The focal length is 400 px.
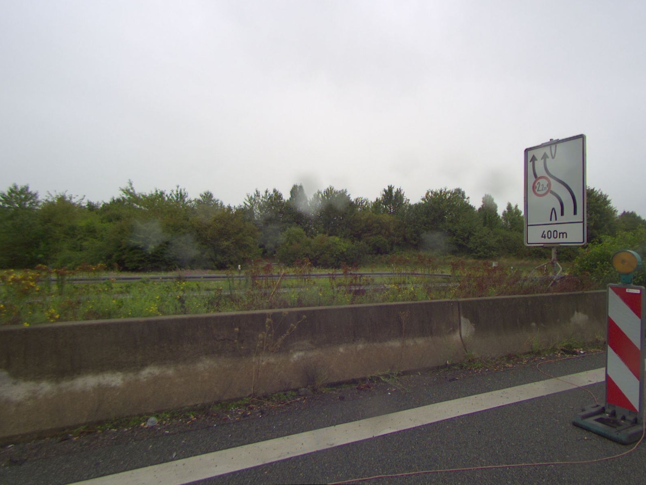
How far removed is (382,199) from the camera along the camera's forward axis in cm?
7128

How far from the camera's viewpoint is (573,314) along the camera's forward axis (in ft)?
12.1

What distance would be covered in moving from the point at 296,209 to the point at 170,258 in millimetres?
34507

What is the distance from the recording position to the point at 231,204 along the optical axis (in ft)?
123

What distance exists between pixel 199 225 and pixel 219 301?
31582 mm

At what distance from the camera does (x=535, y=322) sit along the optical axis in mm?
6063

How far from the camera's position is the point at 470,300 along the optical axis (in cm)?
551

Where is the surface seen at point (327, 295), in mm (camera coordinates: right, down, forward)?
(54, 613, 4768)

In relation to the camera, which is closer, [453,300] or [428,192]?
[453,300]

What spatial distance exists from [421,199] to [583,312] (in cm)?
6400

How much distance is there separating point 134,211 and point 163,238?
816 centimetres

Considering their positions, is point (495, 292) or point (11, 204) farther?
point (11, 204)

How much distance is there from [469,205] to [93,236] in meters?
55.0

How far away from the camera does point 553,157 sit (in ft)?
26.2

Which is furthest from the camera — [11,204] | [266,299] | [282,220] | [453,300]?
[282,220]

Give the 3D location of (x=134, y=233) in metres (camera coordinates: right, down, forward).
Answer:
(-14.81, -0.70, 31.14)

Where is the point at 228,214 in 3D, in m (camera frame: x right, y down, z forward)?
(-8.67, -2.41, 36.34)

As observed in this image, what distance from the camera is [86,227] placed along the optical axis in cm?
3684

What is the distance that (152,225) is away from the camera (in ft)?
106

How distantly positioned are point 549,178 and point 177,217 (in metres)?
31.2

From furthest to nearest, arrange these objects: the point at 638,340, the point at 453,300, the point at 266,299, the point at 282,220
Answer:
the point at 282,220
the point at 638,340
the point at 453,300
the point at 266,299

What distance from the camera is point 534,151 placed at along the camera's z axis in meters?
8.39

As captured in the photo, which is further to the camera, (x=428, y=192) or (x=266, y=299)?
(x=428, y=192)
